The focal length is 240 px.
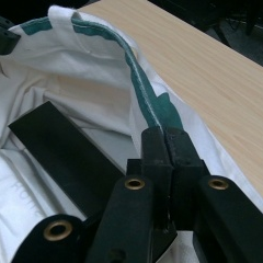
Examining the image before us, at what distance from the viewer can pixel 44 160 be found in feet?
0.716

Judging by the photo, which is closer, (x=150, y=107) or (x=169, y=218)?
(x=169, y=218)

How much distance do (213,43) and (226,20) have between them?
57.28 inches

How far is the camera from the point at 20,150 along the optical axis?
0.879ft

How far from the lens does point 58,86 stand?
0.273m

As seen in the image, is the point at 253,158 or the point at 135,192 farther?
the point at 253,158

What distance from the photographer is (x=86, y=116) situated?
0.921 feet

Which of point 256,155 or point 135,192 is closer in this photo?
point 135,192

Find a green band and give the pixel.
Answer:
(151, 106)

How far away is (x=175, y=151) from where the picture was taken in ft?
0.286

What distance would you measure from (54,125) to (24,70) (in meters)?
0.071

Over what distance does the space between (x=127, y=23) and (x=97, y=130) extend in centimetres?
25.5

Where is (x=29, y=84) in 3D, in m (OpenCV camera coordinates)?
(-0.114, -0.053, 0.270)

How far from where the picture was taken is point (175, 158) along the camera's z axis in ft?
0.271

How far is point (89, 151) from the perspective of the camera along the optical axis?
0.225 m

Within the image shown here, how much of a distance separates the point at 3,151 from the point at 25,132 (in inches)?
1.72

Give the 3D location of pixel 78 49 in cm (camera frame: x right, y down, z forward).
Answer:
(-4.2, -6.5, 19.0)

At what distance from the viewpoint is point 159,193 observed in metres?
0.080
